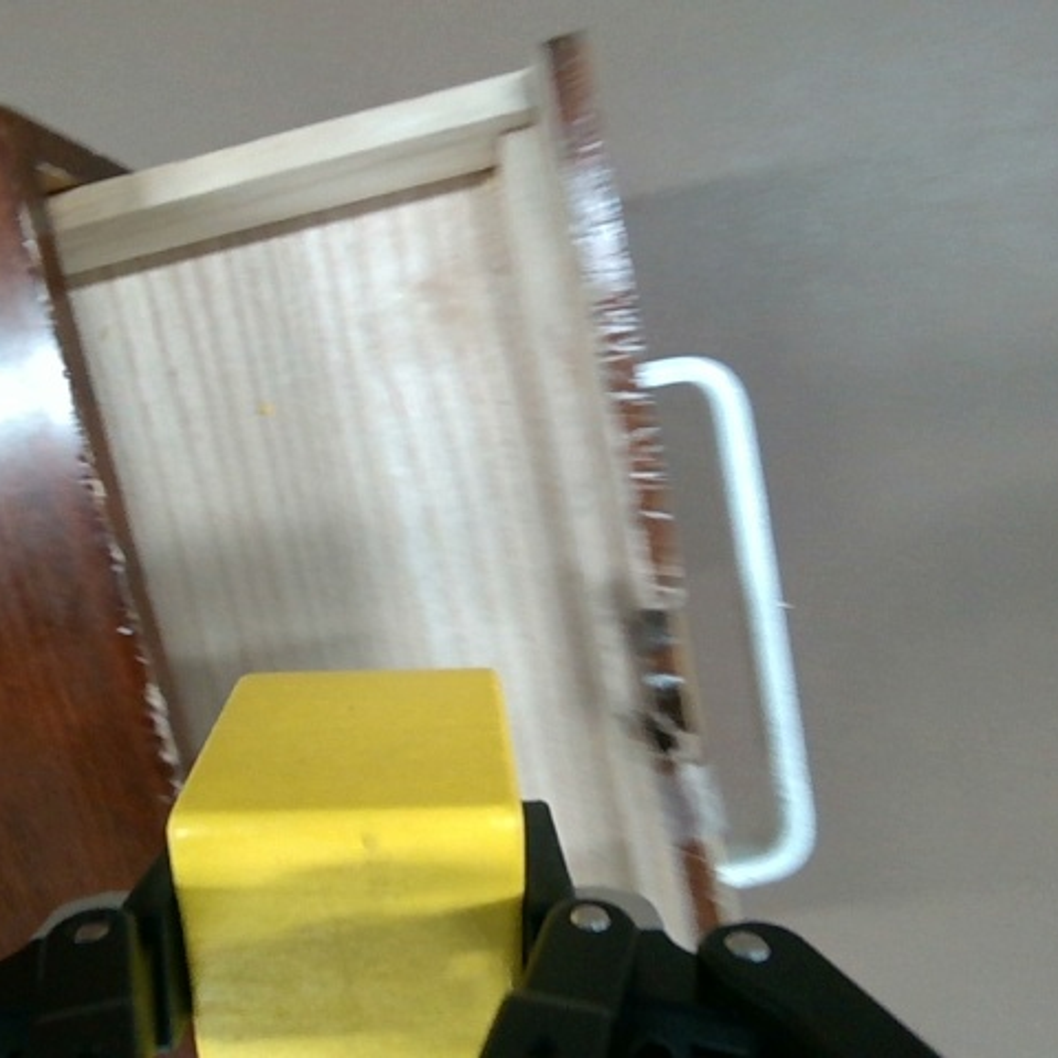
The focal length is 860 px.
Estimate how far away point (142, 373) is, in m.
0.283
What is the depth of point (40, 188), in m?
0.202
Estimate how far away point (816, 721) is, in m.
0.404
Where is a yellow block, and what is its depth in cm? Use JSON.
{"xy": [347, 871], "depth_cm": 12.0}
